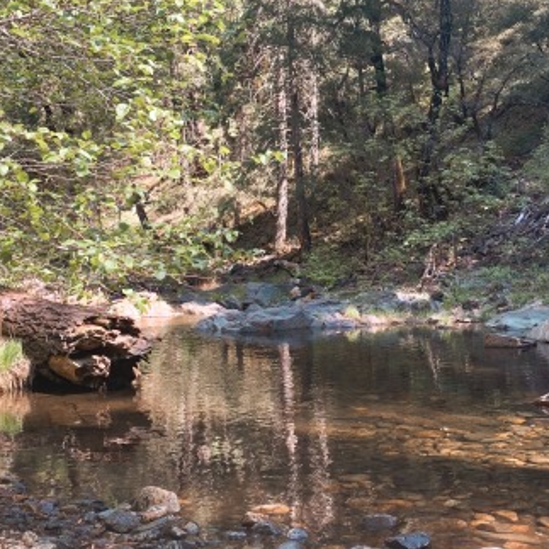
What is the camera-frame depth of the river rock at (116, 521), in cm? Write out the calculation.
Opposite edges: (98, 519), (140, 519)
True size parallel to the image plane ≈ 31.5 cm
Size in pixels = 140 - 98 = 42 px
Focal length ≈ 760 px
Distance from the camera = focal length × true size / size in pixels = 760 × 31.5 / 42 = 570.0 cm
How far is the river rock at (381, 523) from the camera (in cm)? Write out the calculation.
Opposite edges: (363, 522), (400, 522)
True size parallel to the image plane ≈ 27.6 cm
Size in pixels = 400 - 363 = 37 px
Distance from the camera = focal length × true size / size in pixels = 760 × 27.6 / 37 = 566.9 cm
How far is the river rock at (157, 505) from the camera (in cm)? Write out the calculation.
Opposite edges: (133, 503), (181, 503)
True size parallel to the image plane ≈ 38.0 cm
Size in pixels = 181 - 133 = 48 px
Distance from the camera = focal length × true size / size in pixels = 760 × 38.0 / 48 = 601.7 cm
